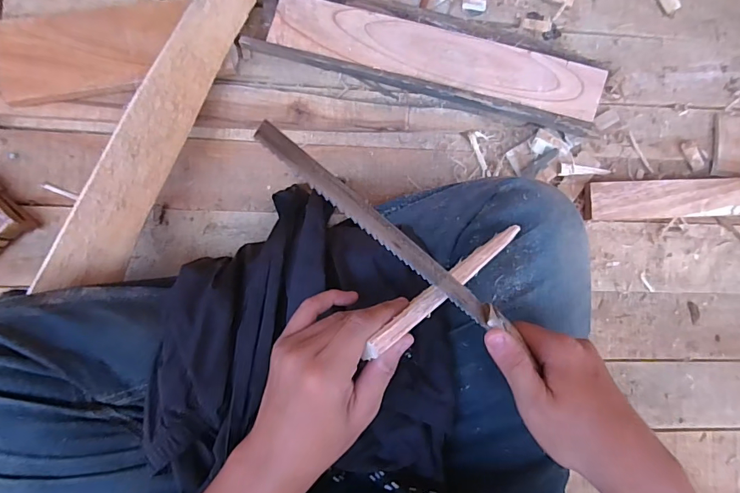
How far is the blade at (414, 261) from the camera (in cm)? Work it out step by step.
Edges: (258, 126), (535, 357)
Real size ≈ 22.2 cm
Size in the image = √((535 − 258)² + (357 − 126)²) = 361 px
Focal length ≈ 440 px
Depth = focal length × real size / size in the image = 440 × 22.2 / 361 = 27.1 cm
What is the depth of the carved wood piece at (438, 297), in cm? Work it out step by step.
Edges: (362, 359), (515, 225)
Real size ≈ 14.5 cm
Size in the image = √((515 − 362)² + (359 − 225)²) = 203 px
Depth = focal length × real size / size in the image = 440 × 14.5 / 203 = 31.4 cm
